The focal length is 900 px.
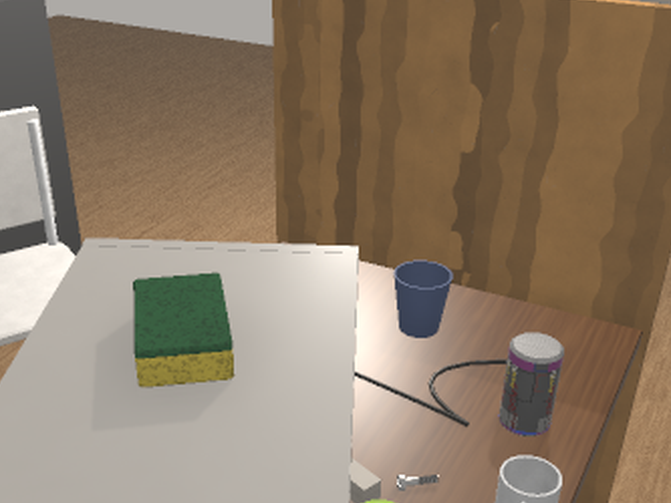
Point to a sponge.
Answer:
[182, 330]

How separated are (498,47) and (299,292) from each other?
2.484 feet

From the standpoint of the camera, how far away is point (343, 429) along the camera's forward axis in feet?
1.714

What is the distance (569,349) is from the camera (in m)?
1.328

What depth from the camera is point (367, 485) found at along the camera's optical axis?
1012mm

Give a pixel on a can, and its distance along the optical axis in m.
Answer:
(530, 383), 1.102 m

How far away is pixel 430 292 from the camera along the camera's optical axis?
1.297 meters

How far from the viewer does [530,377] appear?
43.24 inches

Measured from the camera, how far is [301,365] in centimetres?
58.1

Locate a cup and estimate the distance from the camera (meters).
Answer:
(422, 302), 1.307 meters

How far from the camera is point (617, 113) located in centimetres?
126.6

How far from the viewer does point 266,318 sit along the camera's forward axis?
63.1 centimetres

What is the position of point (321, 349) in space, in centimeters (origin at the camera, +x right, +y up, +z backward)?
(-0.9, -6.6, -59.8)

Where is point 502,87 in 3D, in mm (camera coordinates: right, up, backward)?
(239, 233, -1324)
